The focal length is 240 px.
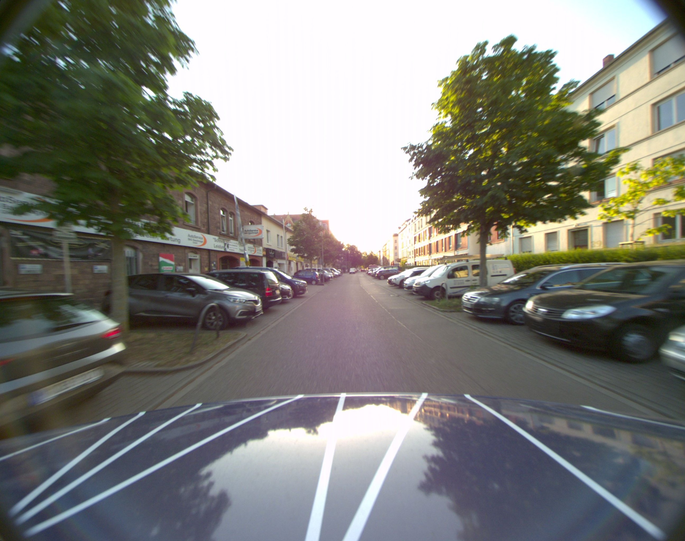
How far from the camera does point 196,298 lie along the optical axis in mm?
6308

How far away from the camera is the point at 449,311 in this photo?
8.72 metres

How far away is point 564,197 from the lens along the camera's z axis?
280 inches

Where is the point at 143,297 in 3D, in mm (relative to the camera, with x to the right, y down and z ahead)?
(-5266, 641, 6320)

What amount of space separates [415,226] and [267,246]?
163 ft

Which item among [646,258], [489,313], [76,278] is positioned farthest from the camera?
[76,278]

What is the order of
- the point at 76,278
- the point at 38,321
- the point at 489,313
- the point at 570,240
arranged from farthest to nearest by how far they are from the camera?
1. the point at 570,240
2. the point at 76,278
3. the point at 489,313
4. the point at 38,321

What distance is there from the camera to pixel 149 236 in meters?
5.76

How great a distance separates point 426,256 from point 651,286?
54245mm

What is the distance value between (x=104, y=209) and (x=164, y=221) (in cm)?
101

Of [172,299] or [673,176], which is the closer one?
[172,299]

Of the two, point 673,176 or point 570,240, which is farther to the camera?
point 570,240

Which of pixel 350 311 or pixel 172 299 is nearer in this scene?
pixel 172 299

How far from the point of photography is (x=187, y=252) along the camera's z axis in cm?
1489

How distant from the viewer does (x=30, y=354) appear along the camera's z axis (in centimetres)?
212

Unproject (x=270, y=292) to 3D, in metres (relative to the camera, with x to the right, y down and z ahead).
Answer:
(-2.71, 0.69, 8.84)

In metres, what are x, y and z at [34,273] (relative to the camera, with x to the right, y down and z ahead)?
(-10.03, 0.01, 7.79)

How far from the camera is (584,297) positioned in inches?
186

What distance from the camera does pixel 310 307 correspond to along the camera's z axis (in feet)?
37.6

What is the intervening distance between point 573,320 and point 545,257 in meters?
10.7

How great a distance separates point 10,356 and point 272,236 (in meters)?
28.1

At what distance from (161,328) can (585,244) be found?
1049 inches

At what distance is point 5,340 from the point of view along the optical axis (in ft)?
7.73
